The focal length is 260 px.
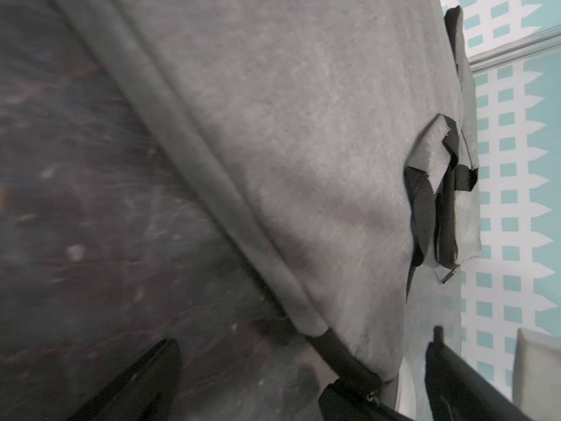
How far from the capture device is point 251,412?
12.6cm

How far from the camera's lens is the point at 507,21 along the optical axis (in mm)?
537

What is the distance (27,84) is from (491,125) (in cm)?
81.2

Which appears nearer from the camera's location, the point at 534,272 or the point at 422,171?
the point at 422,171

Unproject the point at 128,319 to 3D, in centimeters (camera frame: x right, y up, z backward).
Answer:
(-5.2, -3.5, -9.1)

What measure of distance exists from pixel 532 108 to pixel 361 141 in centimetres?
70.7

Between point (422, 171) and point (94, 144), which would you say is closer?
point (94, 144)

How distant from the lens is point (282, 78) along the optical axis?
0.308ft

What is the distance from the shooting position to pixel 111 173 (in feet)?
0.293

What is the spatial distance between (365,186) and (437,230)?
32.3 cm

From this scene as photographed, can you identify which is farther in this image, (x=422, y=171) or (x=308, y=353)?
(x=422, y=171)

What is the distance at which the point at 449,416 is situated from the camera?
78 millimetres

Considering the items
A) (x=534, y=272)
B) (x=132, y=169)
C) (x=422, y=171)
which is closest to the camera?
(x=132, y=169)

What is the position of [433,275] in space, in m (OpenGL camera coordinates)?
(0.238, -0.095, -0.381)

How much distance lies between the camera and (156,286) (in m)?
0.098

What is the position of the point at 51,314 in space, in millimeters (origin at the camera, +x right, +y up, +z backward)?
(-65, -28, -78)

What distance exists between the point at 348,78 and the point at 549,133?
68.8cm

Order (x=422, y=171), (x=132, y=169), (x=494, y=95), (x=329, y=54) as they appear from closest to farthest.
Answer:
(x=132, y=169) < (x=329, y=54) < (x=422, y=171) < (x=494, y=95)

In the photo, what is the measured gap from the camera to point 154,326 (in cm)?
9.7

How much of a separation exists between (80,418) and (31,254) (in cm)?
4.2

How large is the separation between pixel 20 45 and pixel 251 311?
11.8cm

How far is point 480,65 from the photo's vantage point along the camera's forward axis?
628mm

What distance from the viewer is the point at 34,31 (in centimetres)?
7.7
